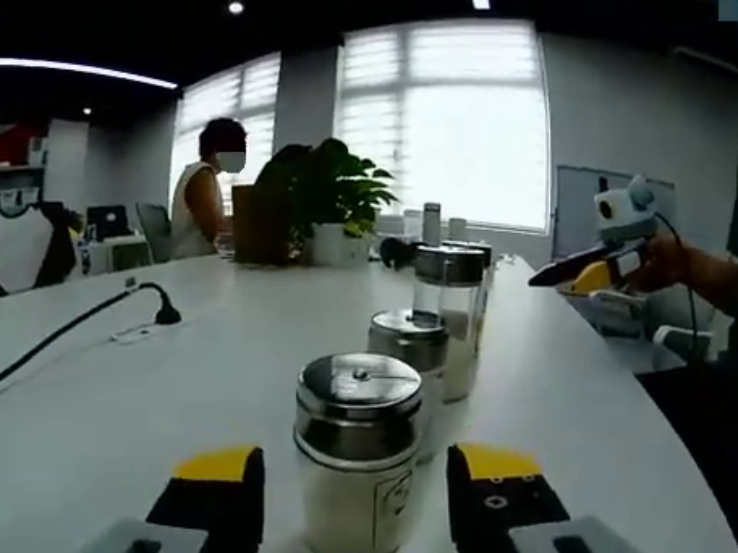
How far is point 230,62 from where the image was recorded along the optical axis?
115.27 inches

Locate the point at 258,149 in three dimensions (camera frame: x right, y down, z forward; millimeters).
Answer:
(-1061, -1248, 3027)

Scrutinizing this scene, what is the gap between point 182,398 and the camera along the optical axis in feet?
0.754

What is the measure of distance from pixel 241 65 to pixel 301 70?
879mm

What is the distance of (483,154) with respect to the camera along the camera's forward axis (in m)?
2.288

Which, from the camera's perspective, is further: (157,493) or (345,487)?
(157,493)

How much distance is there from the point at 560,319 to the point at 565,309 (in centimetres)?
8.6

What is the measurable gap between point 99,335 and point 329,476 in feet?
1.348

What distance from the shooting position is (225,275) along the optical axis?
0.799 m

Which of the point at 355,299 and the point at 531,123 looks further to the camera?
the point at 531,123

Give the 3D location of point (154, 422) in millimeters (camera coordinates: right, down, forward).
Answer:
(-153, 102, 191)

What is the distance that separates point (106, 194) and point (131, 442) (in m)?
5.294

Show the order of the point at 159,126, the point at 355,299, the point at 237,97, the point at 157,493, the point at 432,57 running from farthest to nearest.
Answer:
the point at 159,126
the point at 237,97
the point at 432,57
the point at 355,299
the point at 157,493

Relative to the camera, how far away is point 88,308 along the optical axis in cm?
44.8

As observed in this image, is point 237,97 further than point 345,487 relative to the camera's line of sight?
Yes

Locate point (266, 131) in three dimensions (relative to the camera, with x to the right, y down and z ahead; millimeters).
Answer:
(-972, -1408, 2968)

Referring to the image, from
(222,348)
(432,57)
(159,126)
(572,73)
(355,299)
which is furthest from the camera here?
(159,126)

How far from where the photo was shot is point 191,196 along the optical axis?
122.3 cm

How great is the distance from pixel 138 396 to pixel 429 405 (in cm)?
22.8

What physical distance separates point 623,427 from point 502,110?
252.8 centimetres

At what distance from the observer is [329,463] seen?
9.8 cm

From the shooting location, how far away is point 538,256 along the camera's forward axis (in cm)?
222.3

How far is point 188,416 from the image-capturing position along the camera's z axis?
0.208 m
